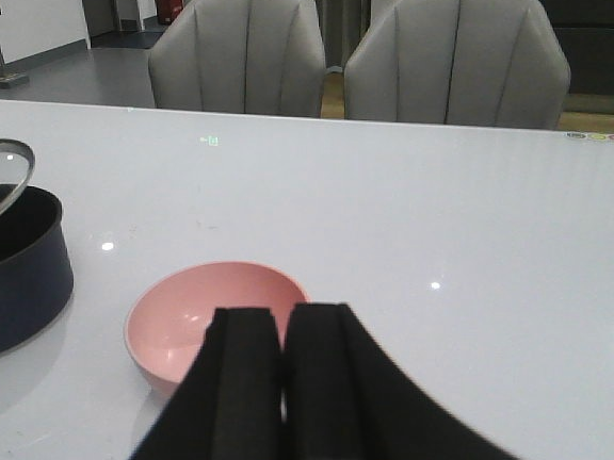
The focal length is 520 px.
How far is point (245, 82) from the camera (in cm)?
144.9
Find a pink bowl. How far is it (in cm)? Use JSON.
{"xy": [167, 323], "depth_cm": 40.9}
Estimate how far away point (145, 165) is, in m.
0.772
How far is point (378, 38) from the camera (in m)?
1.228
